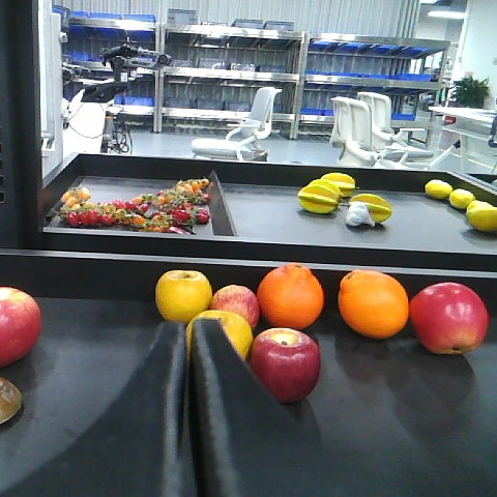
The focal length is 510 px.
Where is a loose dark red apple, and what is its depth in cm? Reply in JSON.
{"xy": [286, 362], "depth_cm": 54.8}
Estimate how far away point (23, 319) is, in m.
0.582
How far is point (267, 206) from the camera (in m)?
1.331
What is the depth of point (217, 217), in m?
1.155
